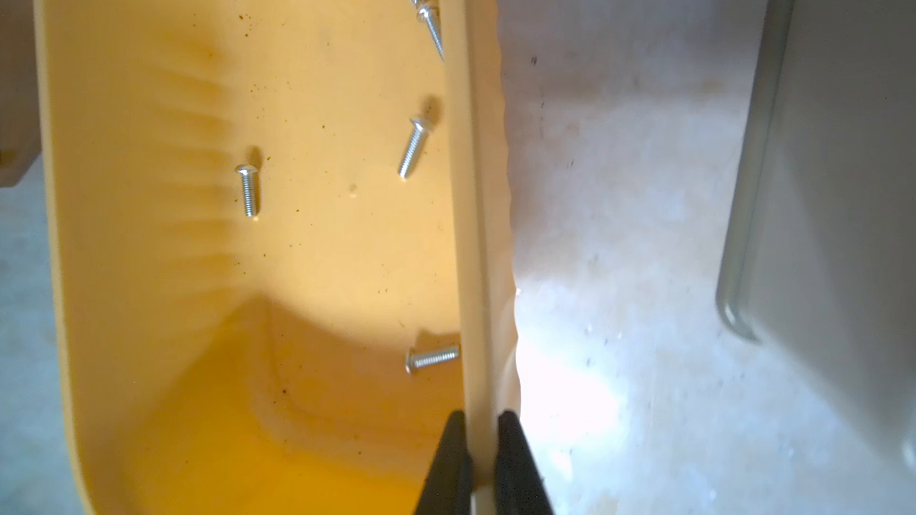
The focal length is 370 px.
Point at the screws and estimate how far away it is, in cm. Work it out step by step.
Location: (415, 147)
Edges: (406, 178), (422, 121)
Span in pixels = √((422 − 406)² + (178 − 121)²) = 59 px
Real span ≈ 2.3 cm
Depth = focal length × real span ÷ span in pixels = 370 × 2.3 ÷ 59 = 14.4 cm
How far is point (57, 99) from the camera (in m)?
0.118
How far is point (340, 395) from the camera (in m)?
0.169
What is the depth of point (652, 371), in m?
0.193
